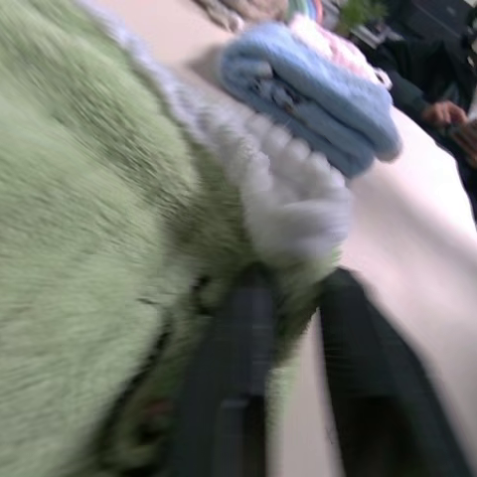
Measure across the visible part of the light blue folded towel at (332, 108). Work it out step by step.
True size: about 14.8 cm
Edge pixels: (234, 39), (397, 154)
Apparent size = sqrt((397 - 234)^2 + (154 - 39)^2) = 199 px
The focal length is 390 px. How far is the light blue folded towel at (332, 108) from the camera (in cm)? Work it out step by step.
Depth = focal length * true size / apparent size = 390 * 14.8 / 199 = 29.0 cm
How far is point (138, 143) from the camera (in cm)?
10.2
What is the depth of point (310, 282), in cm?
8.7
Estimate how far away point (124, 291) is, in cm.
8.4
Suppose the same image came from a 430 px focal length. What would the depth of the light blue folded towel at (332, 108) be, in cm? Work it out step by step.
Depth = focal length * true size / apparent size = 430 * 14.8 / 199 = 32.0 cm
